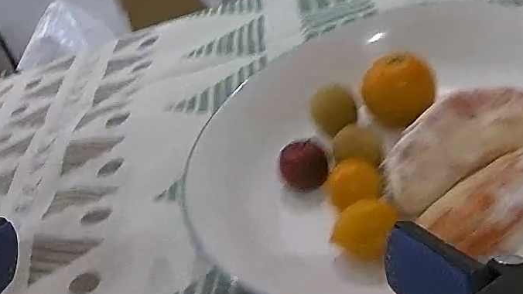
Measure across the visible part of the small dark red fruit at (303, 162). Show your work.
Physical size ≈ 2.4 cm
Edges: (303, 140), (303, 190)
Size in pixels = 190 − 140 = 50 px
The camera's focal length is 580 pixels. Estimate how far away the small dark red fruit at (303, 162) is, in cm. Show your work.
Distance from the camera = focal length × physical size ÷ size in pixels = 580 × 2.4 ÷ 50 = 27.8 cm
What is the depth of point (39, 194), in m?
0.361
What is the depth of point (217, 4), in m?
1.752
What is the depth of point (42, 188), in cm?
36.6
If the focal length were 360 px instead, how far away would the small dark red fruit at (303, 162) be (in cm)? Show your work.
Distance from the camera = focal length × physical size ÷ size in pixels = 360 × 2.4 ÷ 50 = 17.3 cm
